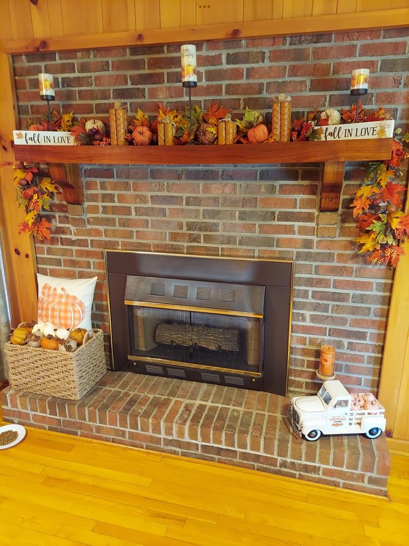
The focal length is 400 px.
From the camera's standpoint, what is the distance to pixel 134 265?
2252mm

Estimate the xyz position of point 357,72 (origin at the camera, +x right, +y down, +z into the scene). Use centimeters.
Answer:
(62, -81, 160)

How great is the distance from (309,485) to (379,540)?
35 centimetres

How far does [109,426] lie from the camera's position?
2.11 meters

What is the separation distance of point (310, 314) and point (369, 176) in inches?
28.6

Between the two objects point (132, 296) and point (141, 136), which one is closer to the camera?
point (141, 136)

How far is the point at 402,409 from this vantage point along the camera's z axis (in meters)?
2.03

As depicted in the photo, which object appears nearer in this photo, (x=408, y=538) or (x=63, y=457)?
(x=408, y=538)

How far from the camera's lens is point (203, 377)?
2279 mm

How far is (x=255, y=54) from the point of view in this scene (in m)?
1.85

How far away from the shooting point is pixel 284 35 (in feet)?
5.88

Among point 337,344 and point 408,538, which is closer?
point 408,538

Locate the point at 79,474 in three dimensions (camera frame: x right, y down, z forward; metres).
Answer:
(-0.61, 0.97, 1.92)

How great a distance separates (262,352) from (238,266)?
18.9 inches

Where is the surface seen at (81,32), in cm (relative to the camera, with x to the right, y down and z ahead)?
(-63, -122, 202)

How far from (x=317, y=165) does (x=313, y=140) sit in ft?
0.69

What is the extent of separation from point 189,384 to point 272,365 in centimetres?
49

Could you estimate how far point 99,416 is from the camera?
210 cm

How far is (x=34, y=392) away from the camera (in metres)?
2.24

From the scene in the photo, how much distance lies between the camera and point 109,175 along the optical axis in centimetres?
219

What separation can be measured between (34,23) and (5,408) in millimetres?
2097
